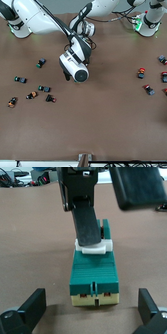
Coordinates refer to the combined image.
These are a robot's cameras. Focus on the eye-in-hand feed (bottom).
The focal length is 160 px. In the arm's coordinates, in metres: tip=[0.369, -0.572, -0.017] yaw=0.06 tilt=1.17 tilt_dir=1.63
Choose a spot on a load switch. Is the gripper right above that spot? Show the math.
Load switch: at (94, 270)
Where the gripper would land: (92, 297)
Error right in the image ≈ 0.004 m
Error up in the image ≈ 0.004 m
Image right, in the arm's axes = (cos(yaw), sin(yaw)) = (cos(0.06), sin(0.06)) = (0.998, 0.060)
Image up, in the arm's axes = (-sin(yaw), cos(yaw)) = (-0.060, 0.998)
Move = error right · image right + error up · image up = 0.004 · (0.998, 0.060) + 0.004 · (-0.060, 0.998) = (0.004, 0.004) m
Goal = tip + move = (0.369, -0.572) + (0.004, 0.004) = (0.373, -0.568) m
Length of the move = √(0.004² + 0.004²) = 0.006 m
Lined up (within 0.02 m)? 0.006 < 0.02, so yes
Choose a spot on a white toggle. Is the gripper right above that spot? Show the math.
White toggle: at (93, 247)
Where the gripper would land: (92, 297)
Error right in the image ≈ 0.003 m
Error up in the image ≈ 0.026 m
Image right, in the arm's axes = (cos(yaw), sin(yaw)) = (cos(0.06), sin(0.06)) = (0.998, 0.060)
Image up, in the arm's axes = (-sin(yaw), cos(yaw)) = (-0.060, 0.998)
Move = error right · image right + error up · image up = 0.003 · (0.998, 0.060) + 0.026 · (-0.060, 0.998) = (0.001, 0.026) m
Goal = tip + move = (0.369, -0.572) + (0.001, 0.026) = (0.370, -0.546) m
Length of the move = √(0.001² + 0.026²) = 0.026 m
Lined up (within 0.02 m)? 0.026 ≥ 0.02, so no
